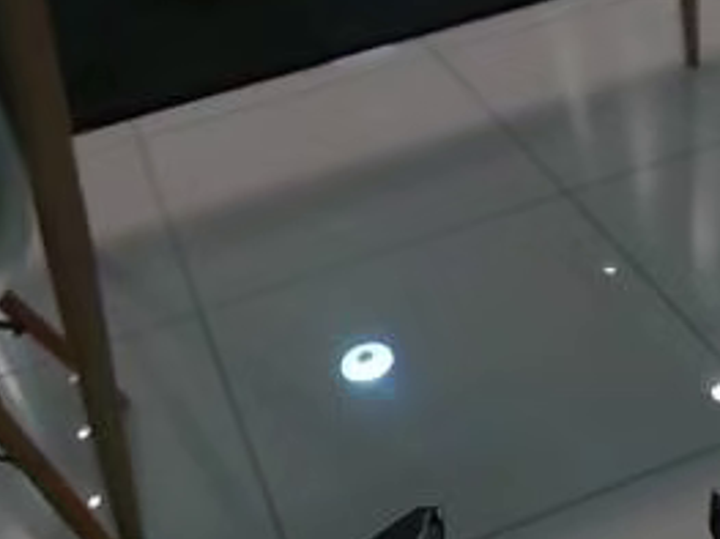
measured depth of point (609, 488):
1.060 m
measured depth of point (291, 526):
1.101 m
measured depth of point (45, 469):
0.991 m
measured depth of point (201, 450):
1.215 m
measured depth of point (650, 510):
1.027 m
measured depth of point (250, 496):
1.147 m
